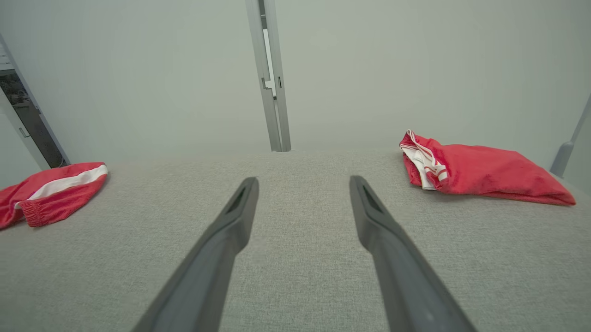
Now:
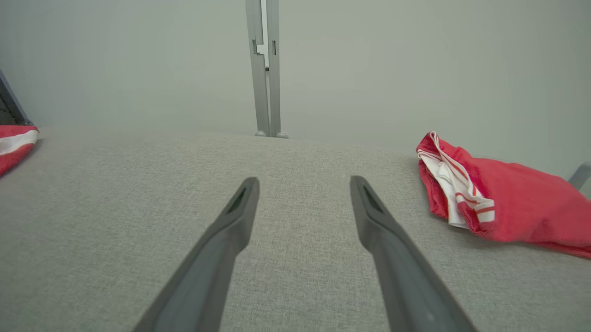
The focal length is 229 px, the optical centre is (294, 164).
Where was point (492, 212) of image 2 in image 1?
[445, 172]
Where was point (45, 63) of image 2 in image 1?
[87, 114]
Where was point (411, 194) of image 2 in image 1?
[396, 175]
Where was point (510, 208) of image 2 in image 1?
[465, 172]
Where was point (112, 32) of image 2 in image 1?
[146, 83]
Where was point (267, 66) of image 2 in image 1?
[274, 95]
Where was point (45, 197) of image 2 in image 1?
[133, 205]
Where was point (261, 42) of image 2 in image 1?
[268, 79]
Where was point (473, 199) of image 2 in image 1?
[434, 168]
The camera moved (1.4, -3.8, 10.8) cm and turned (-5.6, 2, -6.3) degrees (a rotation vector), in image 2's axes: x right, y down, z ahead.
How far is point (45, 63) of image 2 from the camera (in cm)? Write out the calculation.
Match in image 1: (87, 114)
Lens distortion: too large to triangulate
Depth by eye ≈ 72.6 cm
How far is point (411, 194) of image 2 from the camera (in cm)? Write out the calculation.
Match in image 1: (396, 175)
Lens distortion: small
Corrected for the turn = (396, 175) rotated by (5.6, -2, 6.3) degrees = (386, 163)
Disparity in y = 163 − 194 = -31 px
Pixels from centre = 163 − 164 = -1 px
Depth = (focal length × move down − pixels from centre × move ahead) / disparity = (229 × (-3.8) − (-1) × 10.8) / (-31) = (-870.2 − (-10.8)) / (-31) = -859.4 / (-31) = 27.7 cm
